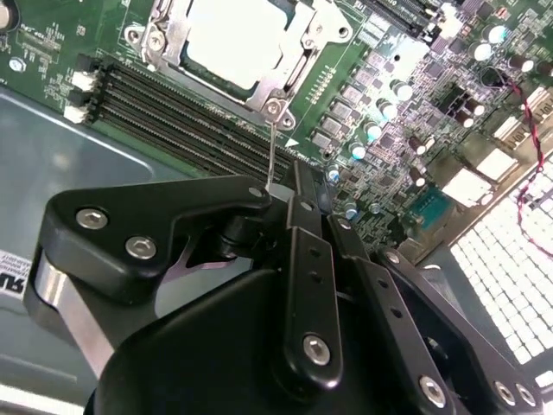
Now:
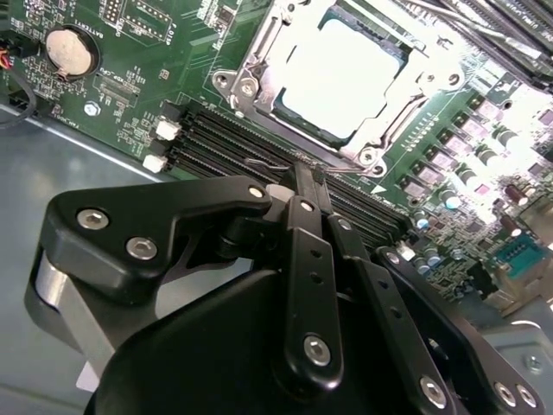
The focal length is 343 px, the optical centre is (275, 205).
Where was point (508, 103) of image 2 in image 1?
[397, 55]
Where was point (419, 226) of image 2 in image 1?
[332, 178]
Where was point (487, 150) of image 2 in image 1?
[385, 101]
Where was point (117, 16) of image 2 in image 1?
out of view
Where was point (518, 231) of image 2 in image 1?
[422, 180]
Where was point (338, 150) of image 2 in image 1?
[245, 101]
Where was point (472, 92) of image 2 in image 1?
[362, 45]
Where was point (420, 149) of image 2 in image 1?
[323, 101]
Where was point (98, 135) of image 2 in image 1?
[27, 91]
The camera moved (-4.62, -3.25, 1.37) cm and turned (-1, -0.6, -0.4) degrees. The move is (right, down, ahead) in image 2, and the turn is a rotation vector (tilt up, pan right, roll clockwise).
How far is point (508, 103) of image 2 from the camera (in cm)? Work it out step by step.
Same point in image 1: (397, 55)
Lens distortion: small
Without the rotation = (397, 55) rotated by (1, 0.6, 0.4) degrees = (403, 48)
Shift in x = 403 − 508 = -105 px
Pixels from centre = 403 − 275 = 128 px
Depth = (focal length × move right − pixels from centre × move ahead) ÷ shift = (343 × (-4.62) − 128 × 1.37) ÷ (-105) = (-1584.66 − 175.36) ÷ (-105) = -1760.02 ÷ (-105) = 16.8 cm
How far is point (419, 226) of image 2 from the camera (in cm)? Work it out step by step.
Same point in image 1: (332, 178)
Lens distortion: small
Without the rotation = (332, 178) rotated by (1, 0.6, 0.4) degrees = (336, 172)
Shift in x = 336 − 419 = -83 px
Pixels from centre = 336 − 275 = 61 px
Depth = (focal length × move right − pixels from centre × move ahead) ÷ shift = (343 × (-4.62) − 61 × 1.37) ÷ (-83) = (-1584.66 − 83.57) ÷ (-83) = -1668.23 ÷ (-83) = 20.1 cm
